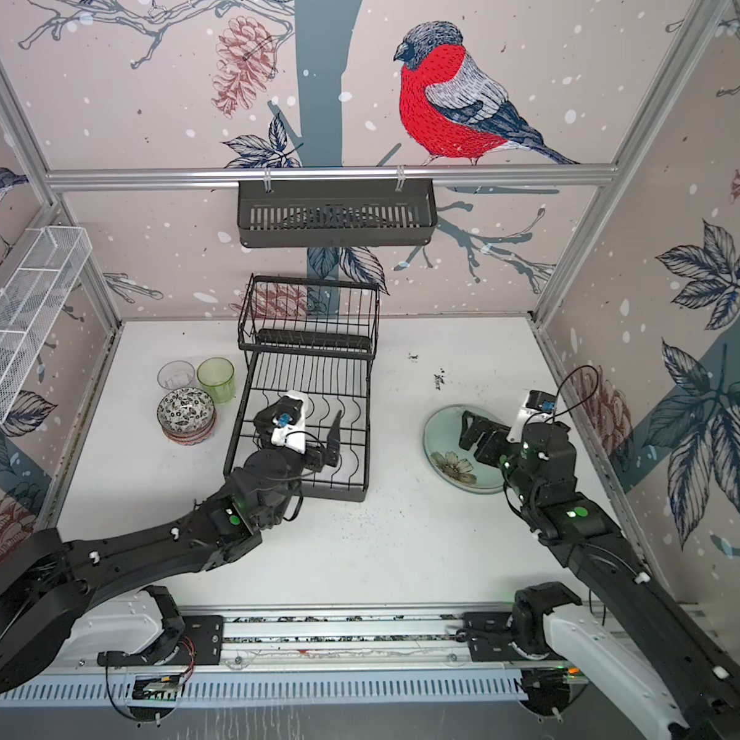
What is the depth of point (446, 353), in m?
1.152
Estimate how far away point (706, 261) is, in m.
0.735
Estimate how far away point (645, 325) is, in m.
0.879
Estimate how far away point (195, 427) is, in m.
0.971
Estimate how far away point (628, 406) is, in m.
0.940
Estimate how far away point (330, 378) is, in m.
1.080
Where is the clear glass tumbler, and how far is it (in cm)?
(182, 375), 105.9 cm
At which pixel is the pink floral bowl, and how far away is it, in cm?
(190, 410), 99.0 cm
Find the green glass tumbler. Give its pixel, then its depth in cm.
(214, 375), 103.3 cm
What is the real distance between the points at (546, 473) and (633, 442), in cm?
48.4
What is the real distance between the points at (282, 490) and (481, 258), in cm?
85.8
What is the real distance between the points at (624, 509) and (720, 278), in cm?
50.1
